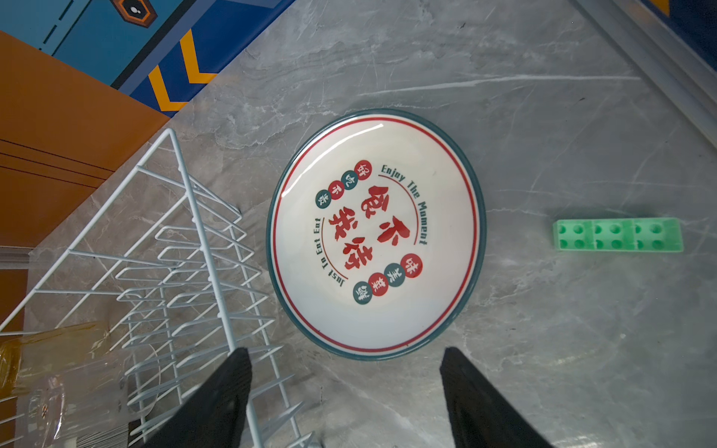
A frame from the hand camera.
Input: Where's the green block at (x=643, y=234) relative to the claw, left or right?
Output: right
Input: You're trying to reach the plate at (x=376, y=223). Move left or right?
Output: right
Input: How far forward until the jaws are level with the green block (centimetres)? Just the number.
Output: 7.6
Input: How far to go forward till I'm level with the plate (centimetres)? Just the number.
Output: 14.0
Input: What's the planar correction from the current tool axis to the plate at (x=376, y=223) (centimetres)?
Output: right 2.7; down 2.0
